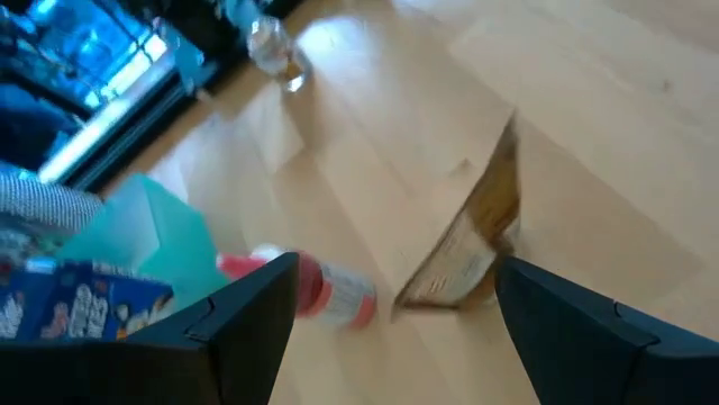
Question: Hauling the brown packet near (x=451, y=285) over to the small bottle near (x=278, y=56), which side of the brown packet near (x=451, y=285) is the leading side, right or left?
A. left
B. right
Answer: A

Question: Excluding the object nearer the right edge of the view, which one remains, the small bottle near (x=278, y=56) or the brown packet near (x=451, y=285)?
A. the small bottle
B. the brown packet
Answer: A

